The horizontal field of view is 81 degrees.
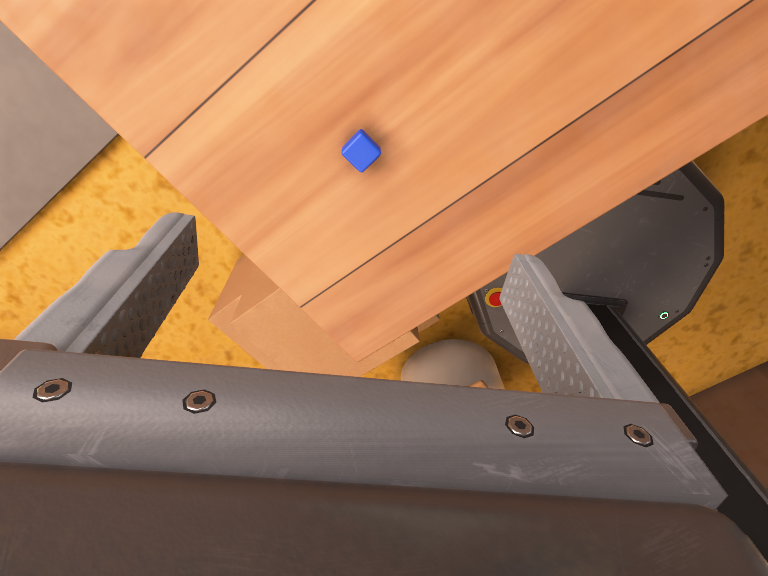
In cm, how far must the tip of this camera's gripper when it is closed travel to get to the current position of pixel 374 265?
15.9

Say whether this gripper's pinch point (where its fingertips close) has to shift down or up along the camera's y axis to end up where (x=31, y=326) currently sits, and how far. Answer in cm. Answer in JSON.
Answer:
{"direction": "down", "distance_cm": 1.8}

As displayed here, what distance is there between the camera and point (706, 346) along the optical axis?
4.503ft

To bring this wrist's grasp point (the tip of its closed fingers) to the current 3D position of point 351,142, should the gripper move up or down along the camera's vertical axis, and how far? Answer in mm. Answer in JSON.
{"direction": "up", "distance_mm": 75}

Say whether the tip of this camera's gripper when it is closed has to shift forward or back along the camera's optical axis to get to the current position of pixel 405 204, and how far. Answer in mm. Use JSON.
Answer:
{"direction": "forward", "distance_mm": 135}

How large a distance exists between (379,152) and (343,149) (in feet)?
0.070

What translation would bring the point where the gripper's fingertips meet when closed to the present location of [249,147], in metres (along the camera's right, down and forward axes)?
(-0.072, -0.075, 0.112)

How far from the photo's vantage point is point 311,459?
6.3 centimetres

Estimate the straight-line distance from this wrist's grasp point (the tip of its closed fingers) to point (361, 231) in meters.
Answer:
0.147

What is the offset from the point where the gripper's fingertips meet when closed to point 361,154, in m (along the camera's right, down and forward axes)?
(-0.004, -0.069, 0.105)

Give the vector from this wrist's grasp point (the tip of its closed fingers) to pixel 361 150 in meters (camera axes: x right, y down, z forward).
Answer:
(-0.004, -0.071, 0.104)

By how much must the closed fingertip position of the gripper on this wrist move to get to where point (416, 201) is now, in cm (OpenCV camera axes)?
(3.1, -4.7, 13.5)

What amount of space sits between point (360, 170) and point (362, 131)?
22 millimetres

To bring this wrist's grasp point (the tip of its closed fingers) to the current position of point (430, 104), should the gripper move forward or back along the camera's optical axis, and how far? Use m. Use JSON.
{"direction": "forward", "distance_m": 0.103}

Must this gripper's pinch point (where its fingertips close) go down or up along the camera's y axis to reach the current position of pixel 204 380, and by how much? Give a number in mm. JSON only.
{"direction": "down", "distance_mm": 25}

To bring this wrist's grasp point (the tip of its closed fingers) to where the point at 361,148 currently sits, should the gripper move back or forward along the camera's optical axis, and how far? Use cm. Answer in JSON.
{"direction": "forward", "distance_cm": 10.3}

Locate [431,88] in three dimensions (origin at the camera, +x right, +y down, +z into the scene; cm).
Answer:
(2.7, -11.5, 26.2)

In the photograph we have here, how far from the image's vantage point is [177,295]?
14.3 cm

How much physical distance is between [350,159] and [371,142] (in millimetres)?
16

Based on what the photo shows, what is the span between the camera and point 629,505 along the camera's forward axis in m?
0.064
